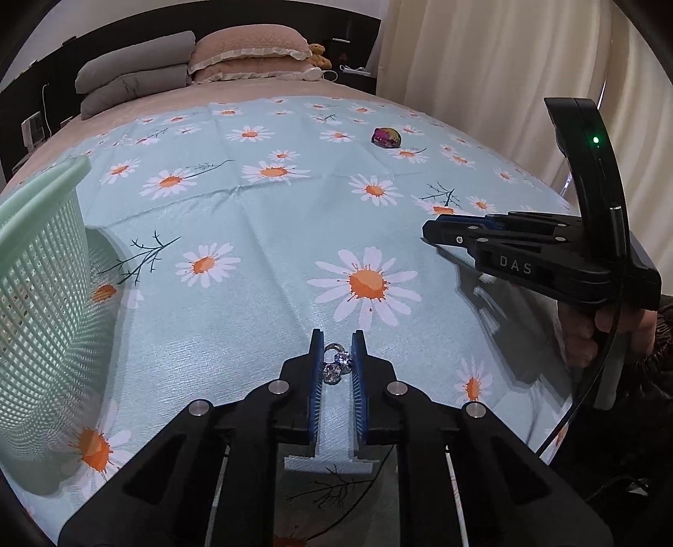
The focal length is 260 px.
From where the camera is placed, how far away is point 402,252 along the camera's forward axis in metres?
0.181

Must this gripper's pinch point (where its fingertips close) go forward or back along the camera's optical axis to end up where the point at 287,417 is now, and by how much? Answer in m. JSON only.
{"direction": "back", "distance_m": 0.063}

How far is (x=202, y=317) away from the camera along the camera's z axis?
11.9 cm

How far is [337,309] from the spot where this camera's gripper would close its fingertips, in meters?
0.018

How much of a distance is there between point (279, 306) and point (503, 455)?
0.395 feet

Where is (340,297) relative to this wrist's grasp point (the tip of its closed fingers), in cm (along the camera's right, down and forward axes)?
(0.2, -2.1, 1.5)

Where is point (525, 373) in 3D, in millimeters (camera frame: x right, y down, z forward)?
(126, 66, 129)

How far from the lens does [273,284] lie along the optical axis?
5.65 inches

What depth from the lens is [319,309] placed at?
5.41 inches

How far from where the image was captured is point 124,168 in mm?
208

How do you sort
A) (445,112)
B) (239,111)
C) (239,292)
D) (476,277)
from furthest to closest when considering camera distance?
(445,112) > (239,111) > (476,277) > (239,292)

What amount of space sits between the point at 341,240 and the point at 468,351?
112 mm

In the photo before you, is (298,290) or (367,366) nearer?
(367,366)

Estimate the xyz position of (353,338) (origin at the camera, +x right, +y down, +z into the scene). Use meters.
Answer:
(0.008, 0.030, 0.118)

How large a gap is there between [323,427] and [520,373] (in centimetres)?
13.0

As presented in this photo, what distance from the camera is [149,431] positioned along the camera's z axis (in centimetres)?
7.5

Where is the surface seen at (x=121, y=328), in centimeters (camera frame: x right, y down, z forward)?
(-11.4, 2.9, 10.0)

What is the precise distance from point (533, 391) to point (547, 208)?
1.165 feet

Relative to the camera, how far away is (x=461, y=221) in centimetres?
17.4

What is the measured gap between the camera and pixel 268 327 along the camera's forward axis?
12.4cm

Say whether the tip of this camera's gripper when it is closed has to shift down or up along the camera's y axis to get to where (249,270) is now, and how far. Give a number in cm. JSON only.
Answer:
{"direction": "up", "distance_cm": 3.7}

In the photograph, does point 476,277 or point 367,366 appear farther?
point 476,277

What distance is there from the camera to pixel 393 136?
0.337m

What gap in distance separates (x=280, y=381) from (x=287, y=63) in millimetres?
1491

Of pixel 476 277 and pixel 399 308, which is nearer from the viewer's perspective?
pixel 399 308

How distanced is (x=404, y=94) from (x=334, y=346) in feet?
5.588

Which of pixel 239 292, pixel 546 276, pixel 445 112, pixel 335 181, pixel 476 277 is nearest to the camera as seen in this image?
pixel 546 276
